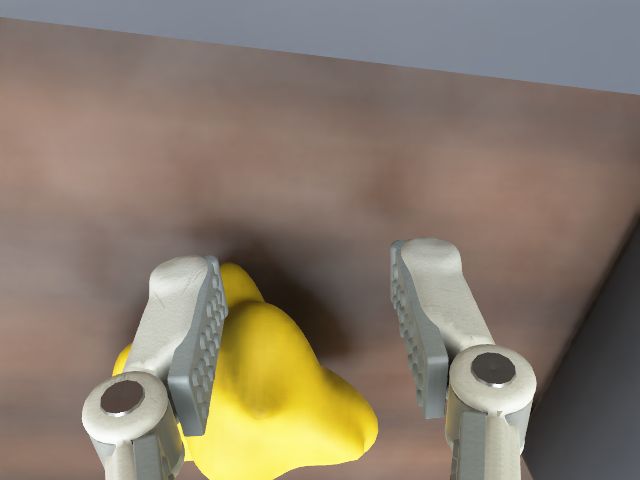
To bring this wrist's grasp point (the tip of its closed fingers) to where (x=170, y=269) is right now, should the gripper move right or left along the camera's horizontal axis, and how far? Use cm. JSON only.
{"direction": "left", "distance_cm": 2.7}

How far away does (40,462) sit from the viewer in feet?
0.598

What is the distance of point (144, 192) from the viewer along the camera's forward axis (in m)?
0.135

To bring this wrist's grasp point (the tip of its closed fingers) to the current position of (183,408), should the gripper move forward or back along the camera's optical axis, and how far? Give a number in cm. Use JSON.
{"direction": "back", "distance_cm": 2.0}

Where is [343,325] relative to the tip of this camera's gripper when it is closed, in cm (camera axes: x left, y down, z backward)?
(-0.9, 1.1, -4.7)

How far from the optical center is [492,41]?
0.240 feet

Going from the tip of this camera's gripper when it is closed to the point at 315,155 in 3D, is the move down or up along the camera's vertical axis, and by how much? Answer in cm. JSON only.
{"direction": "up", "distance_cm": 3.2}

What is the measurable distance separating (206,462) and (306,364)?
0.102 ft

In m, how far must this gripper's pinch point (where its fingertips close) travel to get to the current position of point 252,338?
0.014

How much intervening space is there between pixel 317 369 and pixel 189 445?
33 millimetres

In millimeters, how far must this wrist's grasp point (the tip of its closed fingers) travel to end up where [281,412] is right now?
23

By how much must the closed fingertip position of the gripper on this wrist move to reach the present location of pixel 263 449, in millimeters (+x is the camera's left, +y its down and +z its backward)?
(10, 33, -13)

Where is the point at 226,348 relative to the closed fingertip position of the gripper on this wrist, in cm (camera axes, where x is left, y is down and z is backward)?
(1.7, 0.9, -0.6)

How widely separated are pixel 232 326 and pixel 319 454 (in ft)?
0.122

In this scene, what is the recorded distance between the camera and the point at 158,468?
8.3 cm

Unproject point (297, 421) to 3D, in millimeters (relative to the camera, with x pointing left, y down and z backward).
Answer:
(5, 39, -130)

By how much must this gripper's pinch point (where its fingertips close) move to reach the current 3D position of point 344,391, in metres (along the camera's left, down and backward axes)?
(-0.008, 0.023, -0.024)

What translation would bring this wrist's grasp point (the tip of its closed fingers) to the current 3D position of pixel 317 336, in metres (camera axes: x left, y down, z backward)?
(-0.002, 0.014, -0.048)

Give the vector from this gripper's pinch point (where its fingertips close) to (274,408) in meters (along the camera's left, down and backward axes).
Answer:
(0.007, 0.020, 0.000)

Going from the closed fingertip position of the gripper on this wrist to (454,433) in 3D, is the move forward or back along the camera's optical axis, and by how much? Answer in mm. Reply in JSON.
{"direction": "back", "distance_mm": 23}
